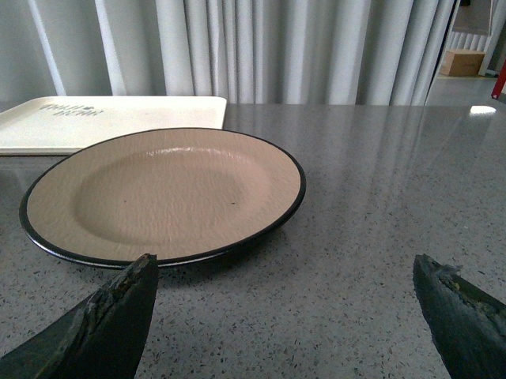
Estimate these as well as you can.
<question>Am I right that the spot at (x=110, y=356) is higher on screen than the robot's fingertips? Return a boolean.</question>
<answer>false</answer>
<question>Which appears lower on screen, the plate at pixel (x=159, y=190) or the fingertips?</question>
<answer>the fingertips</answer>
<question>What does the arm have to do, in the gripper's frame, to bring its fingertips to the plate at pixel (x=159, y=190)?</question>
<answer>left 9.7 centimetres / down 7.6 centimetres / forward 18.1 centimetres</answer>
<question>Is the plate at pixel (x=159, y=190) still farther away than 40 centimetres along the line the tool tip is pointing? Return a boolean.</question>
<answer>false</answer>
